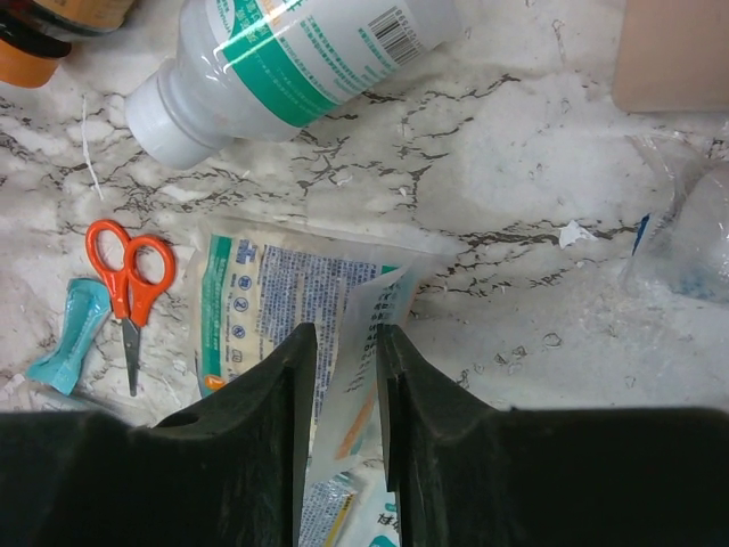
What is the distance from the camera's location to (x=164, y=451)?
0.140 ft

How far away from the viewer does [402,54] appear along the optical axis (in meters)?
0.113

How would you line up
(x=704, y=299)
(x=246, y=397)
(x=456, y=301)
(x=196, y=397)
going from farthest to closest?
1. (x=196, y=397)
2. (x=456, y=301)
3. (x=704, y=299)
4. (x=246, y=397)

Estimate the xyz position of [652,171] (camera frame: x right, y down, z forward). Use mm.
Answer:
(83, -30, 129)

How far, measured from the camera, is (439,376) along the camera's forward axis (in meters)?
0.096

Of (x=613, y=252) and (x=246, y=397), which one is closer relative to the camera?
(x=246, y=397)

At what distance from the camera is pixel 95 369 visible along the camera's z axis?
231 mm

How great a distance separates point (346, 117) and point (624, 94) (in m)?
0.083

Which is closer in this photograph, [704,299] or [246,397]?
[246,397]

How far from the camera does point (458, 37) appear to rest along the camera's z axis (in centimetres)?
13.4

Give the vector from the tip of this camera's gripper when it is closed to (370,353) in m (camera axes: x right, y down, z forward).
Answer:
(0.008, 0.010, 0.011)

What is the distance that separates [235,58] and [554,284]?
0.381 feet

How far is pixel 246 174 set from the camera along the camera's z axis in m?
0.169

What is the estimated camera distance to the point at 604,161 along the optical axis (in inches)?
5.21

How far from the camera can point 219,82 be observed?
0.115m

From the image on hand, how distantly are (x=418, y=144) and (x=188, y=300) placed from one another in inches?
4.74

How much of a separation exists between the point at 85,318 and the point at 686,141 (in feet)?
0.822

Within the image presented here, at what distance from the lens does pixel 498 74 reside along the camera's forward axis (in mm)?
134

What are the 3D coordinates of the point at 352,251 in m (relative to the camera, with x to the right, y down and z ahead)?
(-0.005, -0.009, 0.164)

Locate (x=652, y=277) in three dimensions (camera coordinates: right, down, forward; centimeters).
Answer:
(8.9, 0.1, 13.8)

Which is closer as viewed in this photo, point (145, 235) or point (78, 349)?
point (145, 235)

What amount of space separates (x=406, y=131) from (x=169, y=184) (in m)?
0.100

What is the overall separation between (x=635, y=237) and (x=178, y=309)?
0.592 feet

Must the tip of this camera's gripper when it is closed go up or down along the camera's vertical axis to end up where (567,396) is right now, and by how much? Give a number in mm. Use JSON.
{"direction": "down", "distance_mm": 24}

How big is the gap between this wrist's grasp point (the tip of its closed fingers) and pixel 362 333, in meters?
0.006

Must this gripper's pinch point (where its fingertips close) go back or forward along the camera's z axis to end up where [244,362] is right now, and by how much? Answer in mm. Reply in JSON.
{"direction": "forward", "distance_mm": 29}

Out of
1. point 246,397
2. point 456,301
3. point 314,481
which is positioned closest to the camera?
point 246,397
